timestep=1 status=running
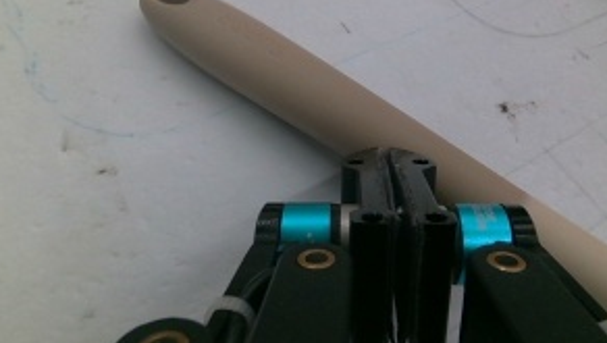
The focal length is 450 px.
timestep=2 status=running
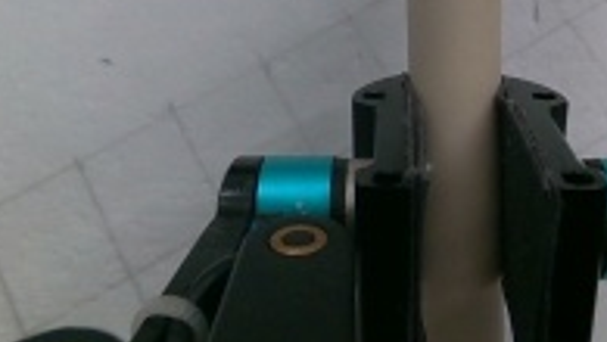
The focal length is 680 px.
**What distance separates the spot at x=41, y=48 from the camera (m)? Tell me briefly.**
Its depth is about 0.142 meters.

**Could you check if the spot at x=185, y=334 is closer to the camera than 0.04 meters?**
Nope.

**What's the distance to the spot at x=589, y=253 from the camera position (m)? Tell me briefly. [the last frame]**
It's 0.073 meters away.

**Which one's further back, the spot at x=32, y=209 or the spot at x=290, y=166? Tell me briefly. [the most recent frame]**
The spot at x=32, y=209 is farther.

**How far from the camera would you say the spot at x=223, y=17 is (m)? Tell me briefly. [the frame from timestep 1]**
Depth: 0.124 meters.

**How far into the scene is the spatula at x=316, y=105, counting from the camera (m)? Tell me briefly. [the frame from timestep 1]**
About 0.106 meters.

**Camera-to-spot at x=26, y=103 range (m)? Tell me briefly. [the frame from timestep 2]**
About 0.140 meters from the camera.

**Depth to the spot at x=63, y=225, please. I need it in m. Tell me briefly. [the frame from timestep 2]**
The depth is 0.134 meters.

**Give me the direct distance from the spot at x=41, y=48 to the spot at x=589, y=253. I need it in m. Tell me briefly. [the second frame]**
About 0.114 meters, straight-line.

